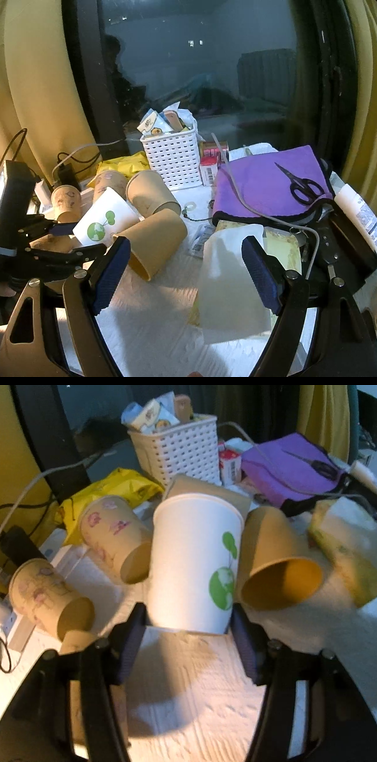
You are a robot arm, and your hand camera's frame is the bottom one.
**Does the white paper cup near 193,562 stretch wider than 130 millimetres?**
no

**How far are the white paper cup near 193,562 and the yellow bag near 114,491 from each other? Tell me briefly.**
Just about 167 millimetres.

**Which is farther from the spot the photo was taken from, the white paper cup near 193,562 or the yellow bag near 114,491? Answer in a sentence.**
The yellow bag, it's more distant.

